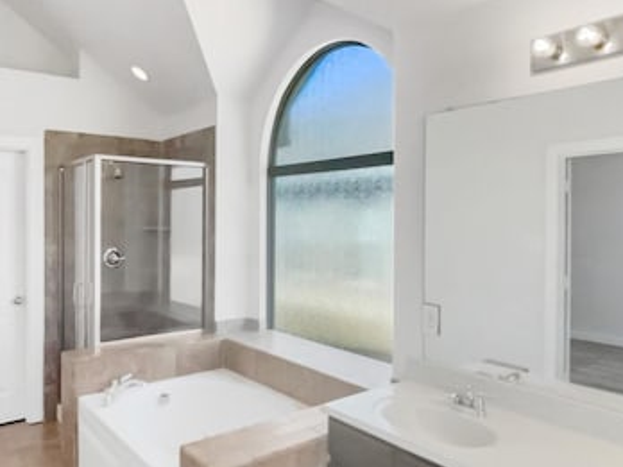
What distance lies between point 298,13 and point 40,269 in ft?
8.18

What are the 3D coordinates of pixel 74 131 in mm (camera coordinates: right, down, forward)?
(-1801, -755, 4063)

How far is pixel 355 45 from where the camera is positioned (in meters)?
3.32

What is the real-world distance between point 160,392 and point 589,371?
2337 millimetres

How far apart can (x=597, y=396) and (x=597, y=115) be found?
918mm

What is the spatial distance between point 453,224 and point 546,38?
0.73 m

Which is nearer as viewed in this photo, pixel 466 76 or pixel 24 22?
pixel 466 76

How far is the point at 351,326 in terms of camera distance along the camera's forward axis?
3.31 meters

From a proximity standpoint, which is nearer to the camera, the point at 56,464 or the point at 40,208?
the point at 56,464

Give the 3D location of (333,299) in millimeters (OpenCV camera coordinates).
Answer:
(132, 432, 3413)

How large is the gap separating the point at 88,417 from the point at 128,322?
0.97 meters

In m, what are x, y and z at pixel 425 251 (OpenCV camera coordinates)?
(0.48, 0.09, 2.39)

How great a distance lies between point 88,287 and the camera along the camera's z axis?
3642mm

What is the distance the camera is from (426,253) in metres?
2.38

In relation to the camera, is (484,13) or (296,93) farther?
(296,93)

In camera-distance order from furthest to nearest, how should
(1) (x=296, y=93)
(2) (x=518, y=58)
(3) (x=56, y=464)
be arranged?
(1) (x=296, y=93) → (3) (x=56, y=464) → (2) (x=518, y=58)

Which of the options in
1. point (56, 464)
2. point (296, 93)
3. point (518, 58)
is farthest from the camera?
point (296, 93)

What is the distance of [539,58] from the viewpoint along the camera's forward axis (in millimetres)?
2057

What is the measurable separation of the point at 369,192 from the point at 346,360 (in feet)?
3.26

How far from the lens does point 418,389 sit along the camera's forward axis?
7.35ft

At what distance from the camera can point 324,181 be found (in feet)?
11.5

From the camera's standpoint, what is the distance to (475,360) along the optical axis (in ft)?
7.16

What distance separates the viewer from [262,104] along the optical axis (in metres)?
3.86
